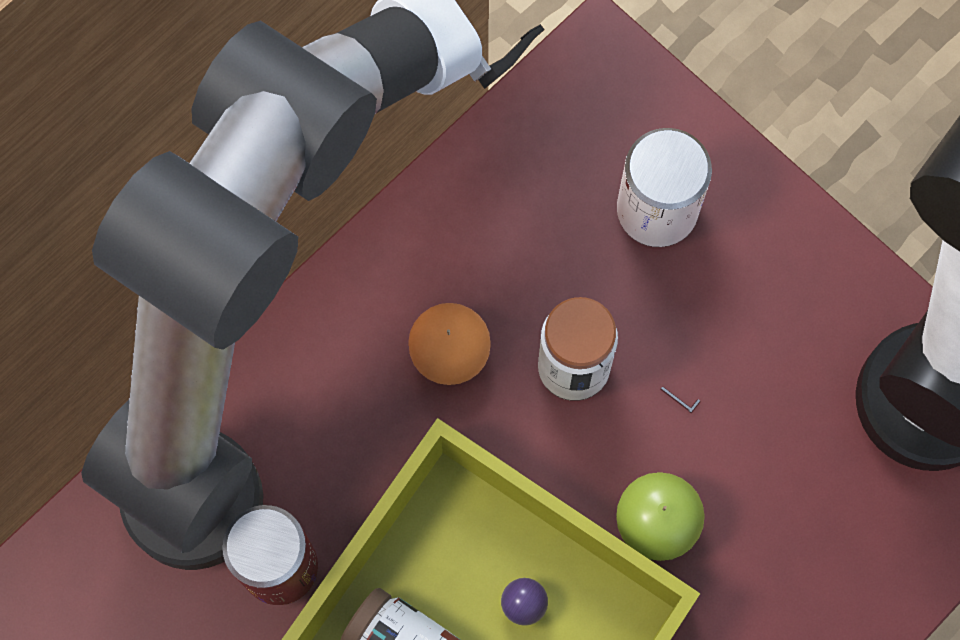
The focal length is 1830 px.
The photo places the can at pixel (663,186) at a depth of 155 centimetres.
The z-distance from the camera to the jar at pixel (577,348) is 150 centimetres.
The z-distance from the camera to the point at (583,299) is 151 centimetres.
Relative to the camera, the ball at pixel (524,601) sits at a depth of 152 centimetres.
